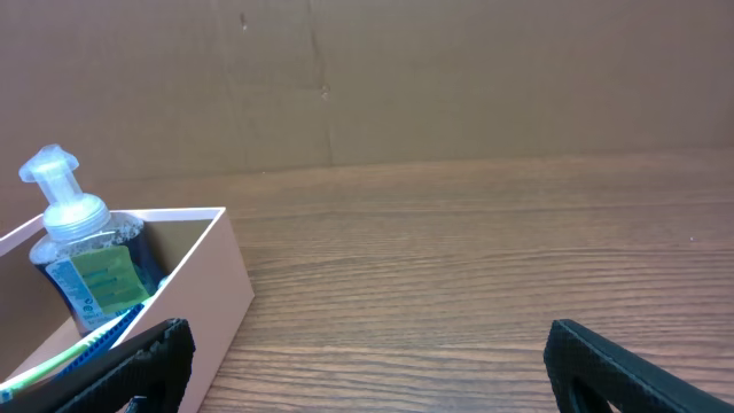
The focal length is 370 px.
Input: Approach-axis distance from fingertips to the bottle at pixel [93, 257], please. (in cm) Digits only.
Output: 17.9
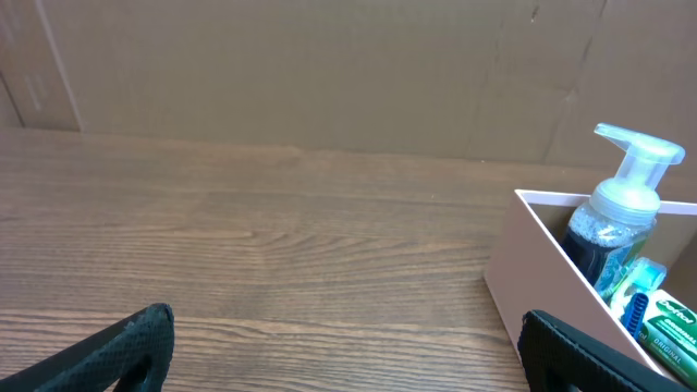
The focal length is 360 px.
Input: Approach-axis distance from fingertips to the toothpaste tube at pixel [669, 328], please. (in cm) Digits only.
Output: 13.8
